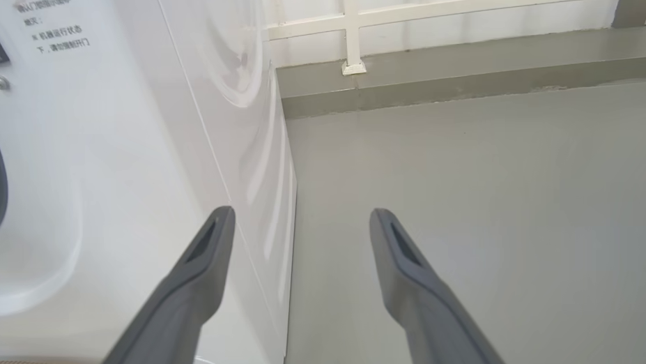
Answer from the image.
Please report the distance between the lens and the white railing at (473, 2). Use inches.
34.6in
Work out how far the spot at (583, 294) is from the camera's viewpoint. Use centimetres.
49.4cm
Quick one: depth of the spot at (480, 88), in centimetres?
96.0cm
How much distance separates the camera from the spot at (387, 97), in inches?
37.5in
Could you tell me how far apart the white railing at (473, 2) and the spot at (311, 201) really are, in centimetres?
67.4cm
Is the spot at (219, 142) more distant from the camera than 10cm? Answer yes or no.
yes
